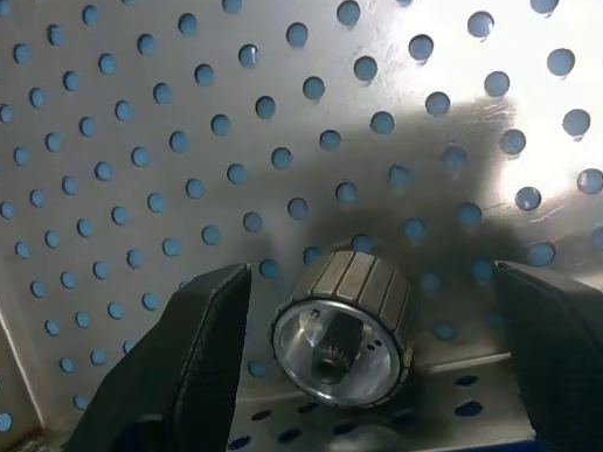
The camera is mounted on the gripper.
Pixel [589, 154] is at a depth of 108 millimeters.
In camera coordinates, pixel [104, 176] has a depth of 154 millimeters.
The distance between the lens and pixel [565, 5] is 105 millimeters.
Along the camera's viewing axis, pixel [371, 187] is 126 millimeters out.
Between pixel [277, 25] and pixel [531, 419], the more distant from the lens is pixel [277, 25].
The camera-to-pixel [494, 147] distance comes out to 114 millimeters.
